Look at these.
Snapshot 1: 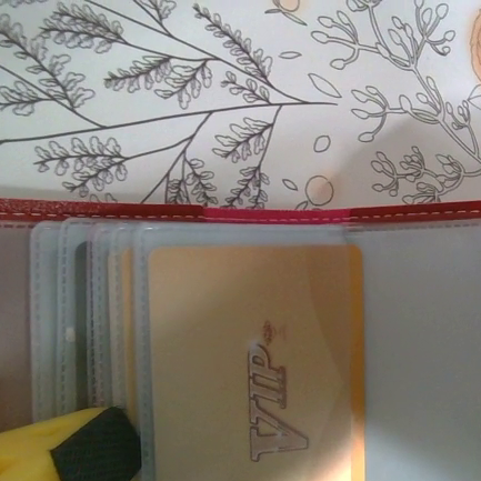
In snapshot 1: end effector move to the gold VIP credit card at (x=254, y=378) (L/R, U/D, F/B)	1.1 cm to the left, 0.8 cm up and 0.6 cm forward
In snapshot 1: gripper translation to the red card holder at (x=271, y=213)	0.9 cm to the left, 3.2 cm up and 4.6 cm forward
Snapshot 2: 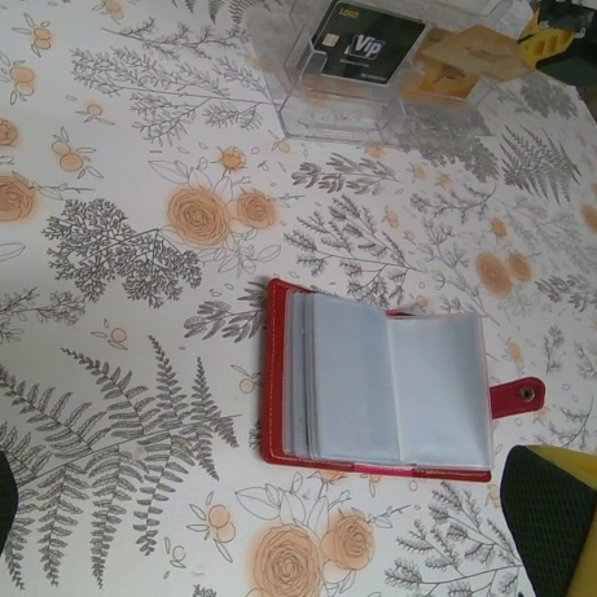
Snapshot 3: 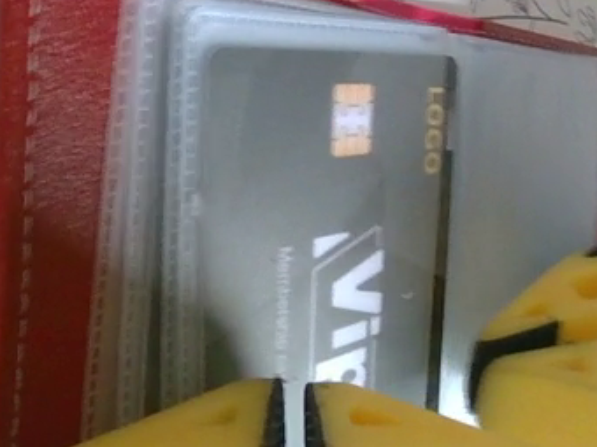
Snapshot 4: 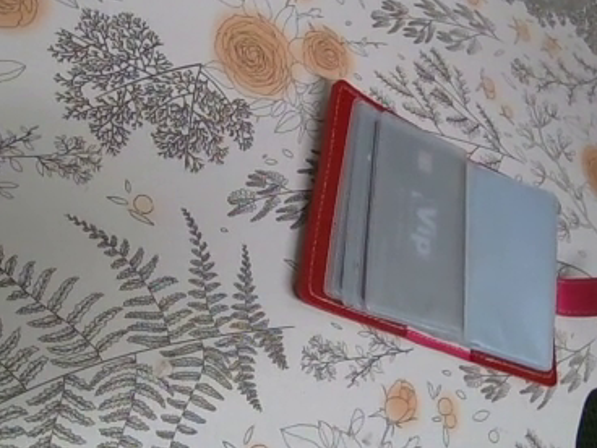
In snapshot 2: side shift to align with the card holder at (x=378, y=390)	7.5 cm to the right
